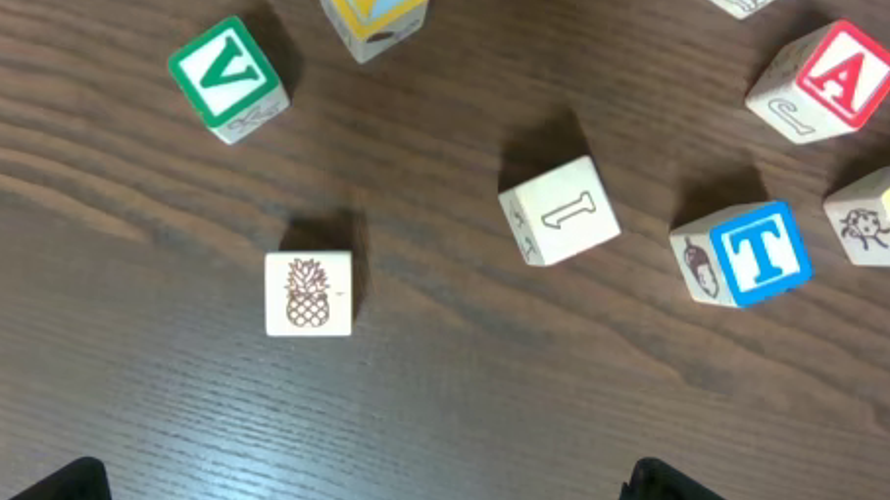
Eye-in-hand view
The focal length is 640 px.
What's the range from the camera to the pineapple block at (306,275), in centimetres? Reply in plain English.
I'd estimate 22.4 cm.
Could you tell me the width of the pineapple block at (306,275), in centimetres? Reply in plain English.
I'd put it at 3.0 cm.
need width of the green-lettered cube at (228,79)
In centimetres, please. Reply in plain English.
3.0 cm or so.
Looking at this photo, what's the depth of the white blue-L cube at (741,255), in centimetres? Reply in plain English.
I'd say 22.4 cm.
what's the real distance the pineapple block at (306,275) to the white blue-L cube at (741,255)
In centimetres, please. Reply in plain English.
Close to 15.4 cm.
